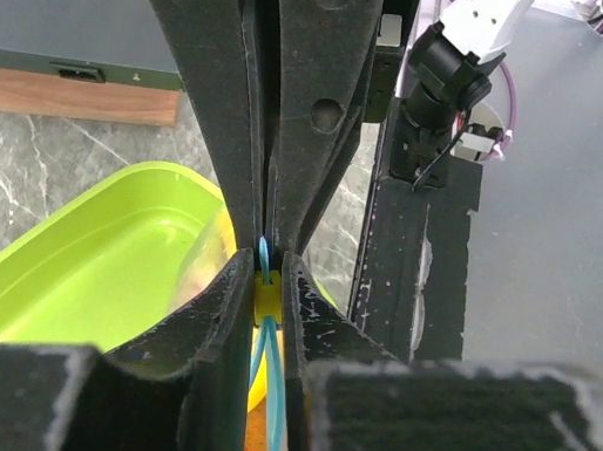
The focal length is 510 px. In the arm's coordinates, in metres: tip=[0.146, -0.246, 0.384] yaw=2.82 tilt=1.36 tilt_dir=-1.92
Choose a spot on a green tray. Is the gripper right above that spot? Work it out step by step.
Green tray: pixel (76, 286)
Going straight down, the gripper lands at: (240, 400)
Error right in the image ≈ -0.167 m
Error up in the image ≈ 0.102 m
Image right, in the arm's axes = (cos(yaw), sin(yaw)) = (cos(2.82), sin(2.82)) = (-0.949, 0.316)
Image up, in the arm's axes = (-sin(yaw), cos(yaw)) = (-0.316, -0.949)
Move = error right · image right + error up · image up = -0.167 · (-0.949, 0.316) + 0.102 · (-0.316, -0.949) = (0.126, -0.150) m
New position = tip + move = (0.146, -0.246) + (0.126, -0.150) = (0.272, -0.396) m
Length of the move = √(0.126² + (-0.150)²) = 0.196 m
Lined up (within 0.02 m)? 0.196 ≥ 0.02, so no
